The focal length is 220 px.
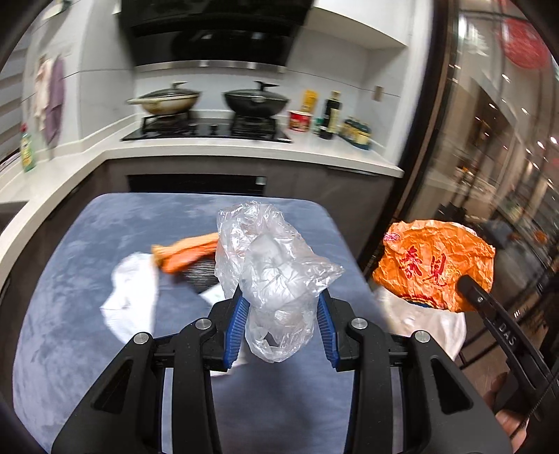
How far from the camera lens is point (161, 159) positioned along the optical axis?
698 millimetres

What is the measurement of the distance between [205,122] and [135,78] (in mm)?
613

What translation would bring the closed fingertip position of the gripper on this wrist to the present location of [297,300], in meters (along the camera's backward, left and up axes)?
(0.024, -0.009, -0.003)

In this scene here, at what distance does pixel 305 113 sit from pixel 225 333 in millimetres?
1206

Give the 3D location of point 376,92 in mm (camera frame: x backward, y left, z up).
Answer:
(-998, -570, 799)

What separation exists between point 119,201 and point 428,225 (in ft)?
2.146

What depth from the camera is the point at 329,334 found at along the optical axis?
7.8cm

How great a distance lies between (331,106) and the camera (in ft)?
3.137

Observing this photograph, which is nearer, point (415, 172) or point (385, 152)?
point (415, 172)

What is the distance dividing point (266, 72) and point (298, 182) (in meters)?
0.747

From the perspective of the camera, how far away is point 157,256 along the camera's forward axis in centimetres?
29.7

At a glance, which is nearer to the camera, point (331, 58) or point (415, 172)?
point (415, 172)

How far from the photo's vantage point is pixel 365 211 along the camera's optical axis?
103.7 cm

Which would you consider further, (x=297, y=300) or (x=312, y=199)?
(x=312, y=199)

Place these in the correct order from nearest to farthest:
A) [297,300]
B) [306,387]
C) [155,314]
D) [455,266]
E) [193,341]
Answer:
[193,341] → [297,300] → [455,266] → [306,387] → [155,314]

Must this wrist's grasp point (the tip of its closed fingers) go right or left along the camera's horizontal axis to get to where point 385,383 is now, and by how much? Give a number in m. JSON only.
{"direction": "right", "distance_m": 0.032}

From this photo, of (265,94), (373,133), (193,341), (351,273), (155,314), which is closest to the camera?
(193,341)

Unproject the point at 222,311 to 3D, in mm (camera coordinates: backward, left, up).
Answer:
(-88, 26, -38)

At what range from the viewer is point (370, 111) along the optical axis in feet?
3.561

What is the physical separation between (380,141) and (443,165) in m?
0.400

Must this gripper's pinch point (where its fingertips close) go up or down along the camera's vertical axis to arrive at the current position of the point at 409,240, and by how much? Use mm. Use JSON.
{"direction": "up", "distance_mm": 22}

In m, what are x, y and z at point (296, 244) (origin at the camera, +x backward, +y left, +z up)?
(-0.124, -0.009, -0.010)

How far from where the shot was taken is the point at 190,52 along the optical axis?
81.3 cm

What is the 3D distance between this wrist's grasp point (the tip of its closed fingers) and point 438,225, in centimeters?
17.5

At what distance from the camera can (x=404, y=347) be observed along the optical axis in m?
0.065

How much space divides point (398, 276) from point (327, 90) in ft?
4.353

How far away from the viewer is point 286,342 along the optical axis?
0.373 ft
